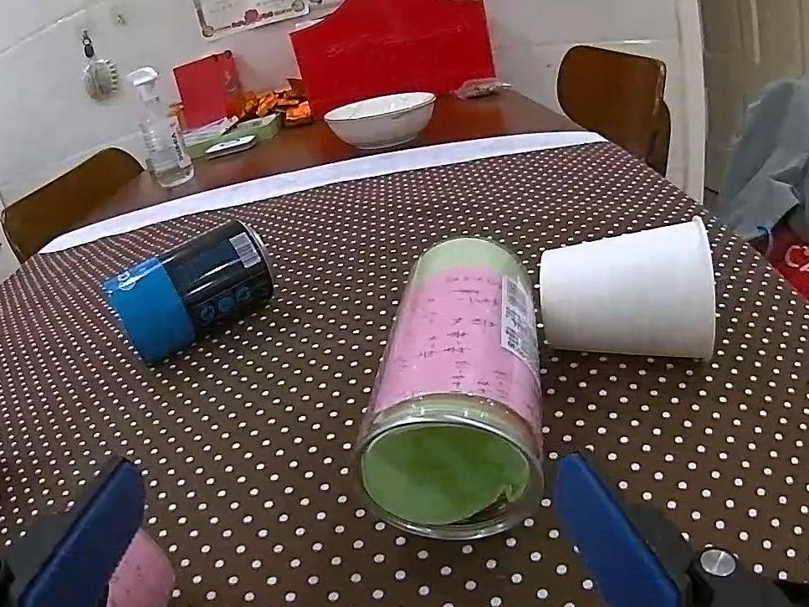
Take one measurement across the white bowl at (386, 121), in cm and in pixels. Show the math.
Physical span ≈ 14.7 cm
Edges: (333, 132), (432, 112)
Apparent span = sqrt((432 - 333)^2 + (132 - 112)^2) = 101 px
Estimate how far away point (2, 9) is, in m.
1.069
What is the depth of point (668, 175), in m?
1.269
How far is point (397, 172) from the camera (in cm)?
59.5
